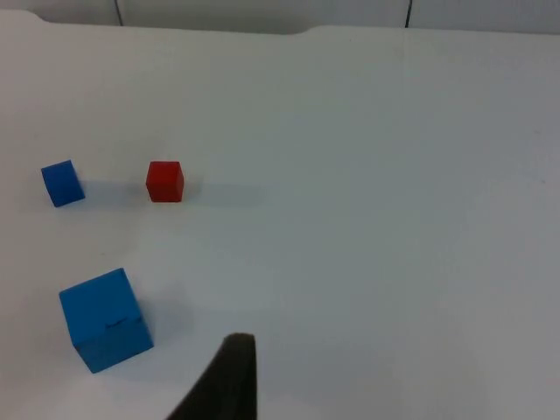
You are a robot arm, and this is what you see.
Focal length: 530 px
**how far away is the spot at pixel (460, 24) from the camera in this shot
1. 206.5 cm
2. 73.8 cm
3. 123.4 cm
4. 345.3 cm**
2

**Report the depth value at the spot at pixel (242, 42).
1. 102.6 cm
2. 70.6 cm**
2

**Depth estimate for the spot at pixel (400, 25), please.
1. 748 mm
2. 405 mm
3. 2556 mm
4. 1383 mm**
1

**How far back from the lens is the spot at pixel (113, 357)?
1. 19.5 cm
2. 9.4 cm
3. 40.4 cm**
3

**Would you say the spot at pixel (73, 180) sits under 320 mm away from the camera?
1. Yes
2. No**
2

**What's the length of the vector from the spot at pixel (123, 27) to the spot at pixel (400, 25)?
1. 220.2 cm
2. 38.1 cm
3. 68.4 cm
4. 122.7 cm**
2

